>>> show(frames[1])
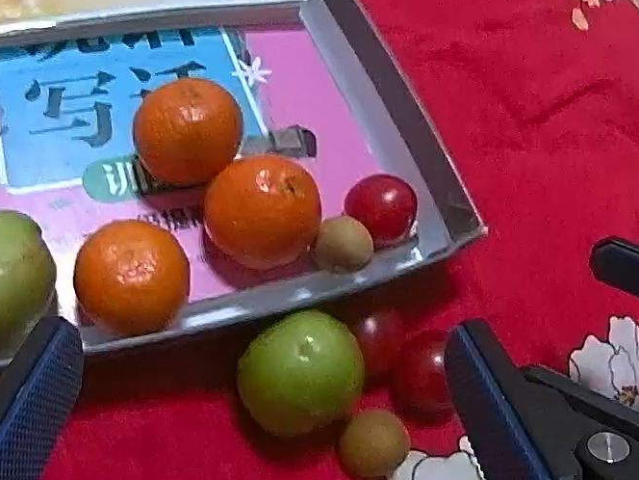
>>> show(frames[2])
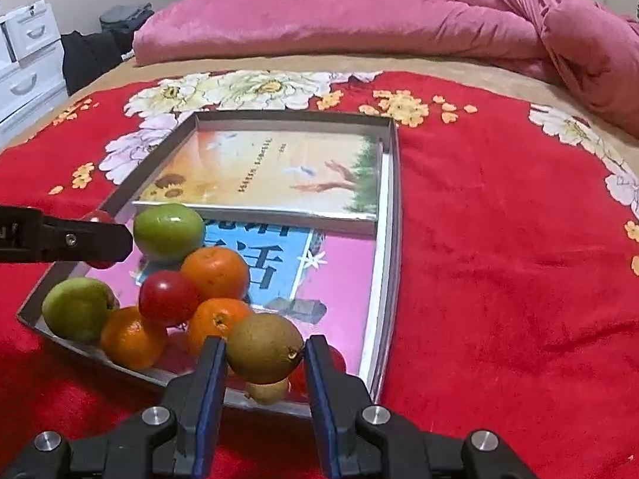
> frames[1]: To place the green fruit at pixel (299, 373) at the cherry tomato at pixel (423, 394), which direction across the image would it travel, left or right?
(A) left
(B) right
(B)
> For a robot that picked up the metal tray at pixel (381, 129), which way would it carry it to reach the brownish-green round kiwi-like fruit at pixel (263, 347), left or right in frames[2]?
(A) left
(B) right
(A)
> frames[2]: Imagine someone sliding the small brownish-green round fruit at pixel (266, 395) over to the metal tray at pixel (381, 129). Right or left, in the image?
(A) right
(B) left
(A)
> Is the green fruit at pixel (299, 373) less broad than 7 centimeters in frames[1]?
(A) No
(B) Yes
(B)
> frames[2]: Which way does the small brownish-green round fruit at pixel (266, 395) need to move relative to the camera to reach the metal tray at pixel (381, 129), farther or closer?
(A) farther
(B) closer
(A)
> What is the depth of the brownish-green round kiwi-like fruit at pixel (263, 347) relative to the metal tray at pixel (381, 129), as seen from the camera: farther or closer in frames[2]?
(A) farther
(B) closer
(B)
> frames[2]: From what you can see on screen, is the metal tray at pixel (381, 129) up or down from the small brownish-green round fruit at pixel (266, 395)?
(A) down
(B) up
(B)
